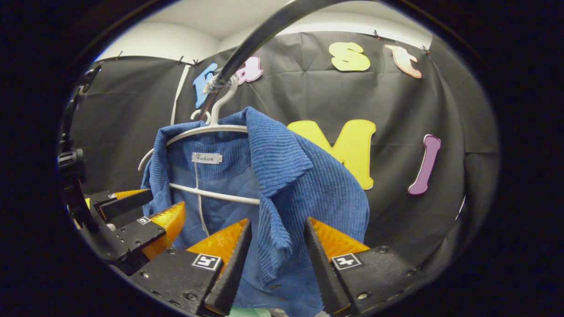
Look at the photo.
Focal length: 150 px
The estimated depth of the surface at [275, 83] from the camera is 0.608 m.
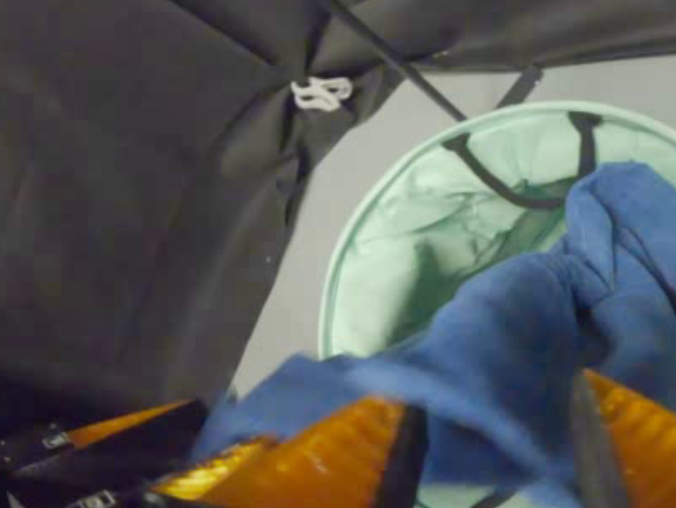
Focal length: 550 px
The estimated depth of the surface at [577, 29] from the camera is 0.725 m.
